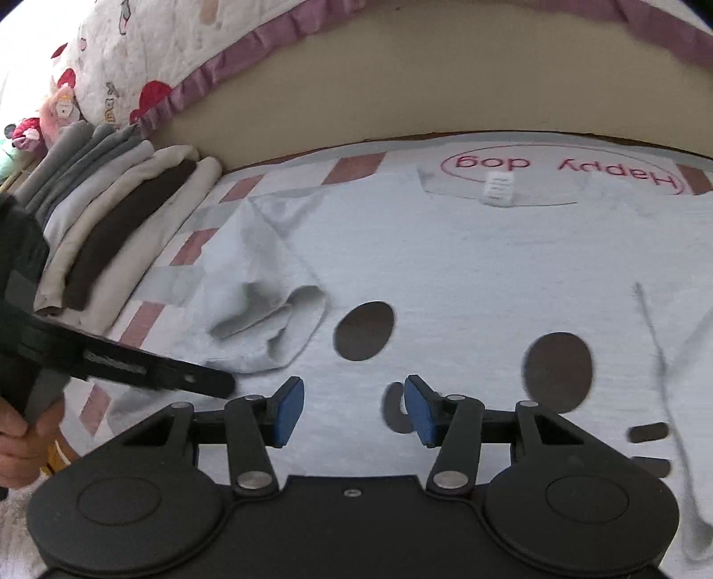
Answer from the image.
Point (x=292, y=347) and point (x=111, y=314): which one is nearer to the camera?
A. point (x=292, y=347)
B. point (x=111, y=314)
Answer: A.
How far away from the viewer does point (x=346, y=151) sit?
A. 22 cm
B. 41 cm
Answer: B.
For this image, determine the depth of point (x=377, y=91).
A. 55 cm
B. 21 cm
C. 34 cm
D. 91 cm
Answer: C.
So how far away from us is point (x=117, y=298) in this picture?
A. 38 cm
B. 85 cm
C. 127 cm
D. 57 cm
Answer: A.
